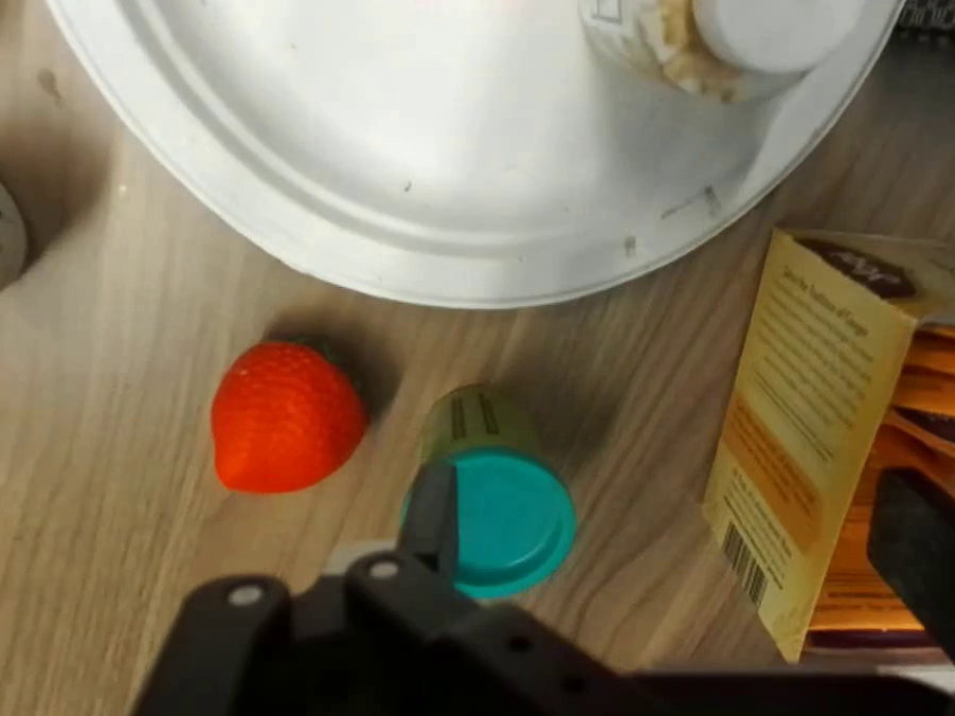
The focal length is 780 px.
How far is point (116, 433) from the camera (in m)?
0.256
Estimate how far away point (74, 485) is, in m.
0.264
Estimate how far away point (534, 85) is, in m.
0.218
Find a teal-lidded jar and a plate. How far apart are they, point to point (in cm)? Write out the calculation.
Teal-lidded jar: at (515, 506), depth ~ 22.3 cm
Plate: at (420, 144), depth ~ 22.2 cm
Gap in the image plane ~ 10.7 cm
Depth gap = 22.3 - 22.2 = 0.1 cm
Distance = sqrt(gap in the image plane**2 + depth gap**2) = sqrt(10.7**2 + 0.1**2) = 10.7 cm
